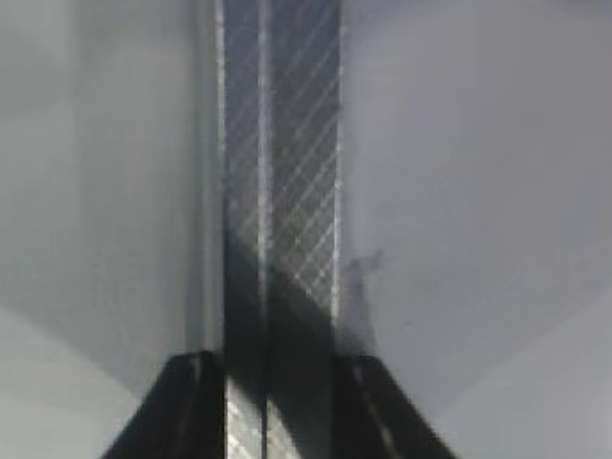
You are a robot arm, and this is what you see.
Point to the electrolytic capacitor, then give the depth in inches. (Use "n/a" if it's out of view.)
n/a
Where in the image can you see the frame rail? (Use "n/a" if it's out of view.)
column 287, row 146
